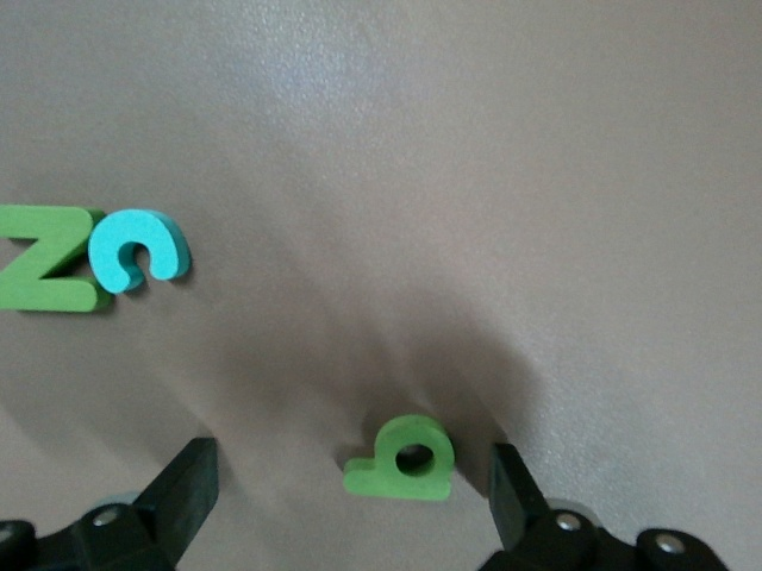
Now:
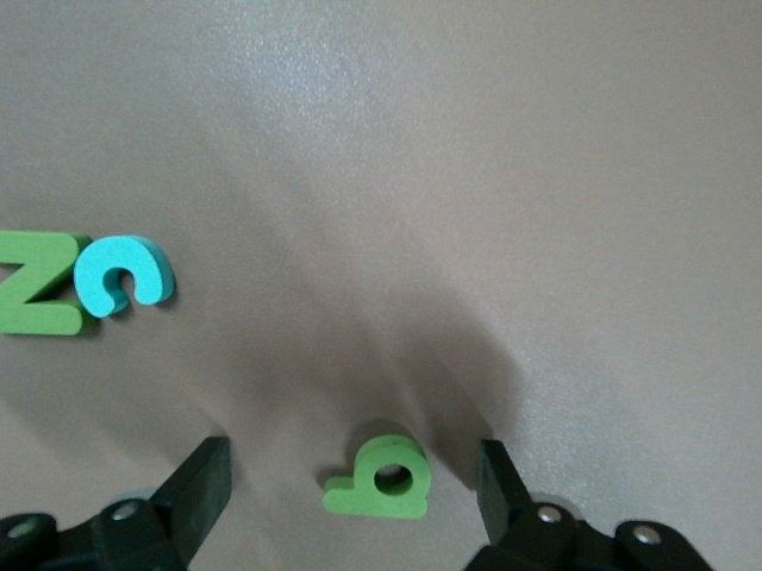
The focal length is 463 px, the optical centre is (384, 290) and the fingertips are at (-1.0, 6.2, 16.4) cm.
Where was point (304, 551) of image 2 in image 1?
[323, 534]
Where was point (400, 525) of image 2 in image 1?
[423, 507]
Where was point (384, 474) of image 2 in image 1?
[406, 454]
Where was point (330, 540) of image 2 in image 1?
[350, 523]
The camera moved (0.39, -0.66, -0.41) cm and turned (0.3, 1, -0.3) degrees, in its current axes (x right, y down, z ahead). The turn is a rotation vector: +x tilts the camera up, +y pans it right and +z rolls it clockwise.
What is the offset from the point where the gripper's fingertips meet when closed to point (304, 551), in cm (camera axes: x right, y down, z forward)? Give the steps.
In image 1: (323, 534)
Lens distortion: small
Without the rotation = (323, 534) rotated by (-0.3, -1, 0.3) degrees = (313, 537)
Shift in y = 537 - 551 = -14 px
Pixels from centre = 537 - 290 = 247 px
Depth = (focal length · move down - pixels from centre · move ahead) / shift = (463 · (-0.66) - 247 · (-0.41)) / (-14) = (-305.58 - (-101.27)) / (-14) = -204.31 / (-14) = 14.6 cm
Right of the camera = (x - centre x) · depth / focal length = (304 - 384) · 14.6 / 463 = -2.5 cm
Down from the camera = (y - centre y) · depth / focal length = (551 - 290) · 14.6 / 463 = 8.2 cm
From the fingertips = (right, down, depth) - fingertips = (-2.5, 8.2, 14.6) - (-1.0, 6.2, 16.4) = (-1.5, 2.0, -1.8) cm
If I closed now, would that point be between the fingertips? no
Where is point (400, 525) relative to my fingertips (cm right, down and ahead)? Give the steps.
In image 1: (423, 507)
Lens distortion: small
Without the rotation = (423, 507) rotated by (-0.3, -1, 0.3) degrees = (414, 510)
Shift in y = 510 - 525 = -15 px
Pixels from centre = 510 - 290 = 220 px
Depth = (focal length · move down - pixels from centre · move ahead) / shift = (463 · (-0.66) - 220 · (-0.41)) / (-15) = (-305.58 - (-90.2)) / (-15) = -215.38 / (-15) = 14.4 cm
Right of the camera = (x - centre x) · depth / focal length = (400 - 384) · 14.4 / 463 = 0.5 cm
Down from the camera = (y - centre y) · depth / focal length = (525 - 290) · 14.4 / 463 = 7.3 cm
From the fingertips = (right, down, depth) - fingertips = (0.5, 7.3, 14.4) - (-1.0, 6.2, 16.4) = (1.5, 1.1, -2.0) cm
If I closed now, would that point be between the fingertips? yes
